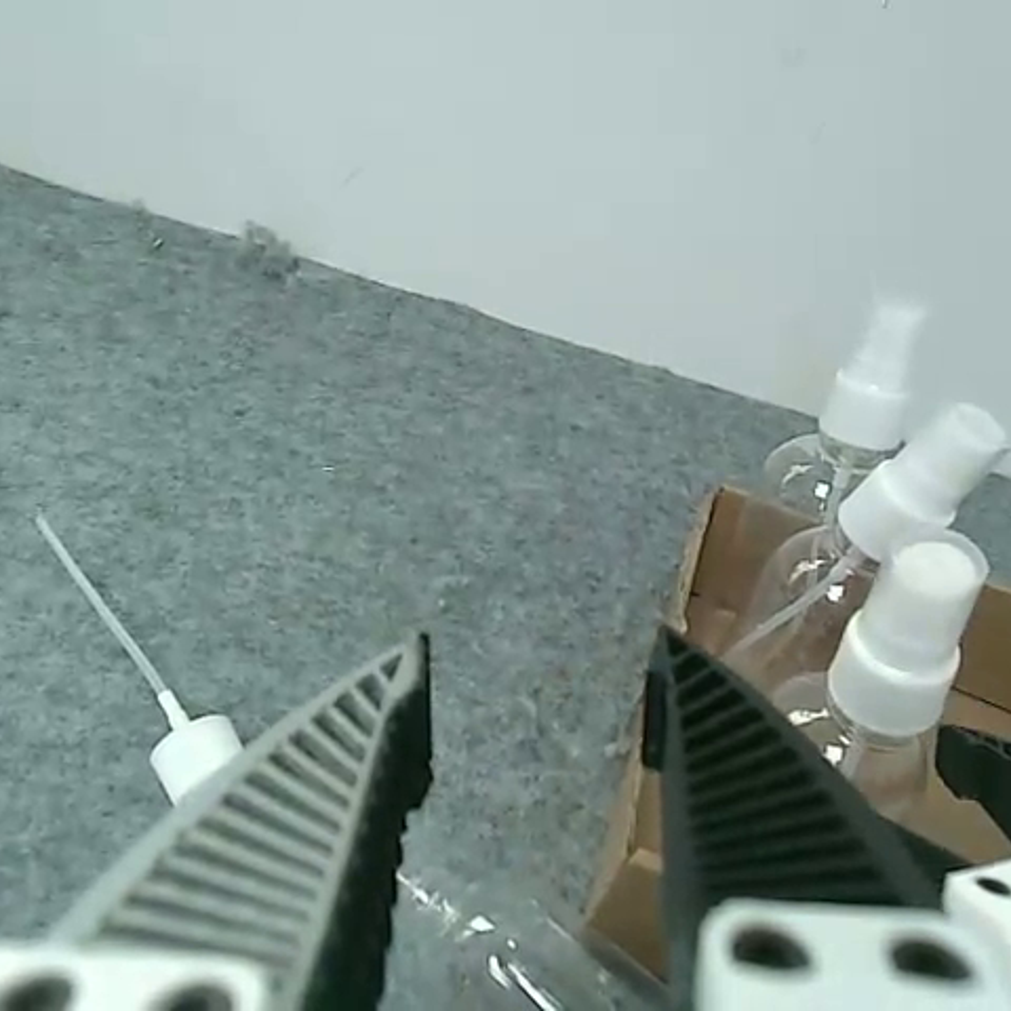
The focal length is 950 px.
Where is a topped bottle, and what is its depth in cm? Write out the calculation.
Location: (822, 464)
Edges: (793, 508), (918, 333)
Apparent size = sqrt((918 - 793)**2 + (508 - 333)**2) = 215 px
Physical size ~ 6.3 cm
Depth = focal length * physical size / apparent size = 950 * 6.3 / 215 = 27.8 cm
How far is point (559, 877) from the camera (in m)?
0.270
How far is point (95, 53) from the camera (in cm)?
43.5
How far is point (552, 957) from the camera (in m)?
0.253
